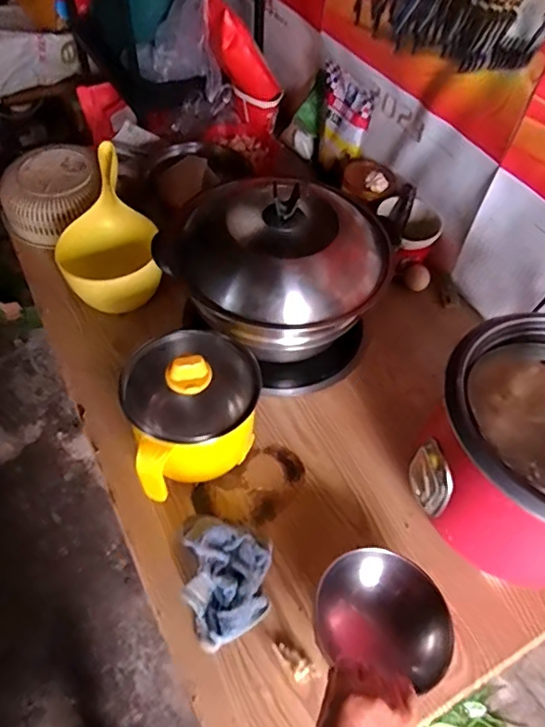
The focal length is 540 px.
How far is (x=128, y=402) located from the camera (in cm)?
73.5

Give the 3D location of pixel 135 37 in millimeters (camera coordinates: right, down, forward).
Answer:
(-290, -690, 1147)

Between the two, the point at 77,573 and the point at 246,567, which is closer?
the point at 246,567

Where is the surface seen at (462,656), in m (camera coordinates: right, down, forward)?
(0.219, 0.337, 0.622)

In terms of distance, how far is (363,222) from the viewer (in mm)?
881

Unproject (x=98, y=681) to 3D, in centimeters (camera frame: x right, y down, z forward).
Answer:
(-37.6, 68.6, 117.0)

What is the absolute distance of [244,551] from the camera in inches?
25.25

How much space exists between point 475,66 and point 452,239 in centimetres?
26.5

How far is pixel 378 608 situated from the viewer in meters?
0.595

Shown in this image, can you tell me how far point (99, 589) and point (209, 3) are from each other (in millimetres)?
1306

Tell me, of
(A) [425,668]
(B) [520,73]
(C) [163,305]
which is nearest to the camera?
(A) [425,668]

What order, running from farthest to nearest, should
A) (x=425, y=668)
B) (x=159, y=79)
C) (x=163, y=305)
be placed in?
1. (x=159, y=79)
2. (x=163, y=305)
3. (x=425, y=668)

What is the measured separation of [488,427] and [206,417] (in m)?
0.342

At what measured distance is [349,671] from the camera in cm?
49.5

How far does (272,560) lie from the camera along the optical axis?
668 millimetres

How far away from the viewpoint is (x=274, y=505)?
72.1 centimetres

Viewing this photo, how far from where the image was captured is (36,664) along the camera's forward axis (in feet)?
3.869

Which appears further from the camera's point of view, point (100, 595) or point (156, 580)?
point (100, 595)

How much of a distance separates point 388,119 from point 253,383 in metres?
0.618

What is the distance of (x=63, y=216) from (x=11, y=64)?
0.760 metres

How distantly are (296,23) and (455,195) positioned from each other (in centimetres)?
58.1

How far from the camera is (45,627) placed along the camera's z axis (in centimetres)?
122.9

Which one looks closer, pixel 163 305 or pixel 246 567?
pixel 246 567
